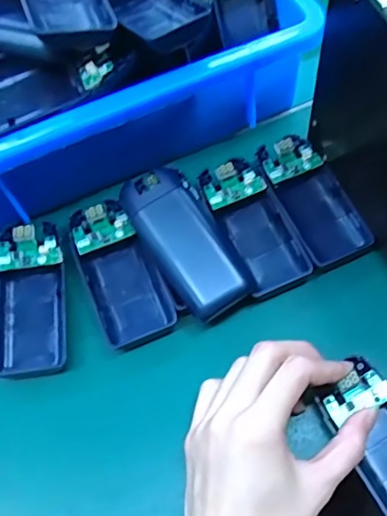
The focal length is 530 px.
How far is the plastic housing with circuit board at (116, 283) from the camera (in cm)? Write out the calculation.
Opposite edges: (94, 204), (148, 341)
True size ~ 9.6 cm
Size in the image = sqrt((148 - 94)**2 + (341 - 204)**2) = 147 px
Depth = focal length * true size / size in the image = 530 * 9.6 / 147 = 34.6 cm
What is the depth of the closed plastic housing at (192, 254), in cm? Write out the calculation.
Opposite edges: (143, 173), (228, 309)
True size ~ 10.4 cm
Size in the image = sqrt((228 - 143)**2 + (309 - 173)**2) = 160 px
Depth = focal length * true size / size in the image = 530 * 10.4 / 160 = 34.5 cm
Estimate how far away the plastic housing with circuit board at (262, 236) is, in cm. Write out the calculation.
Opposite edges: (223, 162), (287, 288)
True size ~ 9.6 cm
Size in the image = sqrt((287 - 223)**2 + (288 - 162)**2) = 141 px
Depth = focal length * true size / size in the image = 530 * 9.6 / 141 = 36.1 cm
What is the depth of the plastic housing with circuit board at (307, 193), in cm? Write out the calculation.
Opposite edges: (281, 138), (349, 259)
True size ~ 9.7 cm
Size in the image = sqrt((349 - 281)**2 + (259 - 138)**2) = 139 px
Depth = focal length * true size / size in the image = 530 * 9.7 / 139 = 37.0 cm
